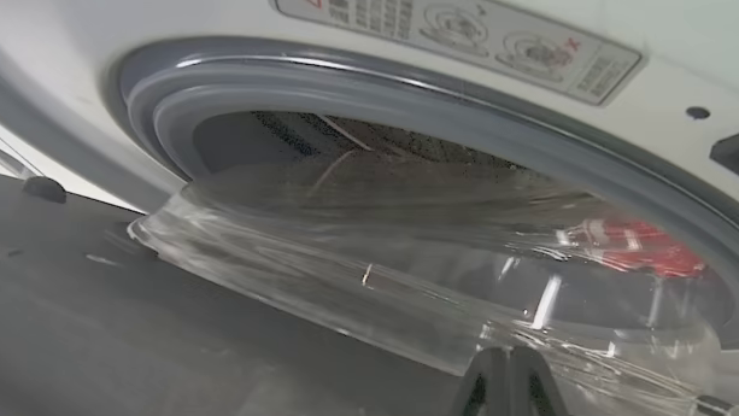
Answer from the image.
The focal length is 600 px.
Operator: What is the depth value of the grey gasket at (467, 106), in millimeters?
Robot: I'd estimate 150 millimeters.
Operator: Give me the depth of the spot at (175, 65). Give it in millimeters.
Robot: I'd say 196 millimeters.
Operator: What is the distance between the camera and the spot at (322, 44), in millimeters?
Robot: The depth is 152 millimeters.
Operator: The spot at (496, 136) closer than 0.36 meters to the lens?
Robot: Yep.
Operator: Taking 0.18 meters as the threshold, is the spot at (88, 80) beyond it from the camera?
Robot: Yep.
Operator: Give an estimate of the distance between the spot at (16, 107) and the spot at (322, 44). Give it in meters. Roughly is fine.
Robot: It comes to 0.22 meters.
